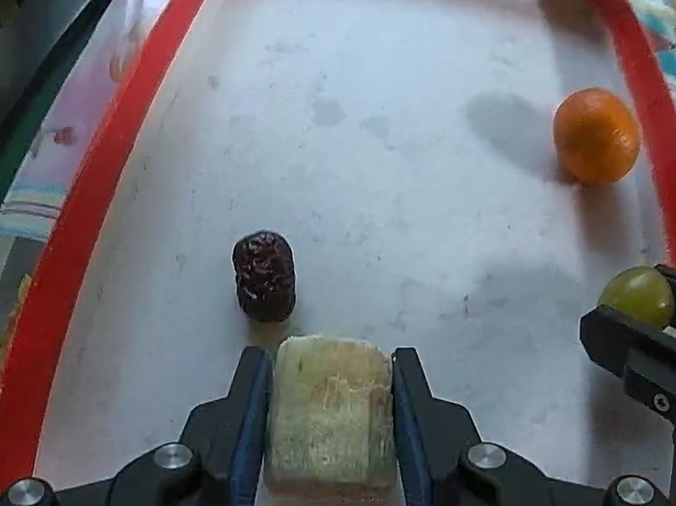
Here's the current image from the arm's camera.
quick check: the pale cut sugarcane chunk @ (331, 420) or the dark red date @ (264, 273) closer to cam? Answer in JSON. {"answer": "pale cut sugarcane chunk"}
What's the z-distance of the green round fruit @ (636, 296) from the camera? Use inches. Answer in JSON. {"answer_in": 4.6}
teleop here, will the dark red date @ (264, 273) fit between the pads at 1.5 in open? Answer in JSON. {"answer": true}
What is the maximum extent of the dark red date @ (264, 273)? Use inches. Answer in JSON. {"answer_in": 1.0}
